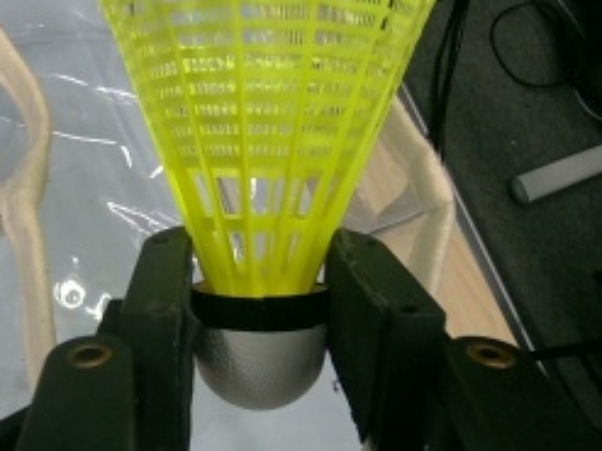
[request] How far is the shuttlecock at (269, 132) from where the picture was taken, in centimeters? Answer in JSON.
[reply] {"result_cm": 8}
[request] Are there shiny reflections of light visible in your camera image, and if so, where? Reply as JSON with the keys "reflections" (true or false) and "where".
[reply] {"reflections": true, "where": "on the clear plastic at the left"}
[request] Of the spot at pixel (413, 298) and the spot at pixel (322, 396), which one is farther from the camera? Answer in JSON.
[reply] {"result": "spot at pixel (322, 396)"}
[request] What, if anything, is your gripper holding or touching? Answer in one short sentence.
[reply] My gripper is holding a yellow shuttlecock between its dark fingers.
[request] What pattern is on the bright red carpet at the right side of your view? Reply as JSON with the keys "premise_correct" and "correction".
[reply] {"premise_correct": false, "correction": "The floor at the right is dark grey, not bright red."}
